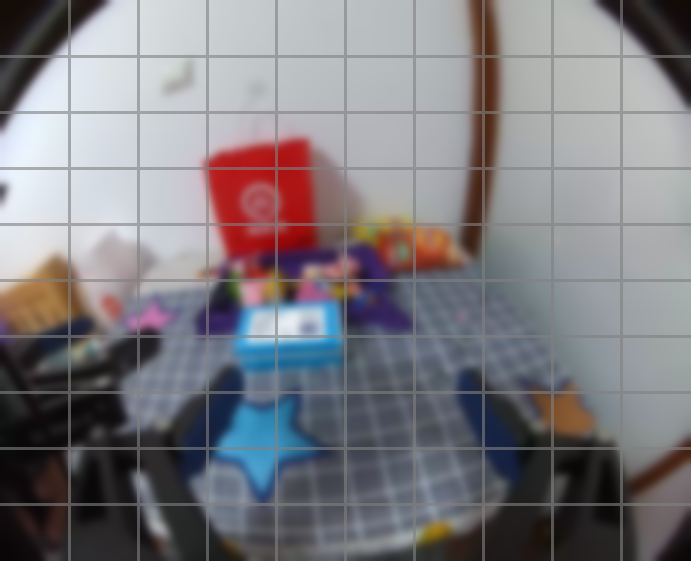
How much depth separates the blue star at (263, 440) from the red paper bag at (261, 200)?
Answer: Around 241 mm deeper.
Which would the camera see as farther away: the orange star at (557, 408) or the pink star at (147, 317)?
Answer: The pink star is farther.
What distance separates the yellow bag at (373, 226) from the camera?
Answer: I'd estimate 643 mm.
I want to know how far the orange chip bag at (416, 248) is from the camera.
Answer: Somewhere near 572 mm.
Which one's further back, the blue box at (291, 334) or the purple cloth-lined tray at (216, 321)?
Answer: The purple cloth-lined tray is more distant.
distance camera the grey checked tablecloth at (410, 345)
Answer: It's roughly 414 mm from the lens.
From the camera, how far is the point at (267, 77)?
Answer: Estimated at 446 mm.
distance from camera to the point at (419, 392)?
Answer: The point at (419, 392) sits about 348 mm away.
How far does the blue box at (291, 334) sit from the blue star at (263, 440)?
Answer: Roughly 152 mm in a straight line.
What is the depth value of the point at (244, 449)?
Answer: Close to 273 mm.
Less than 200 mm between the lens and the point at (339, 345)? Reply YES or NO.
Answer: NO.
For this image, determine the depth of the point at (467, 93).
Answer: Looks like 533 mm.
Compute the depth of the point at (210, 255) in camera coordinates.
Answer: About 670 mm from the camera.
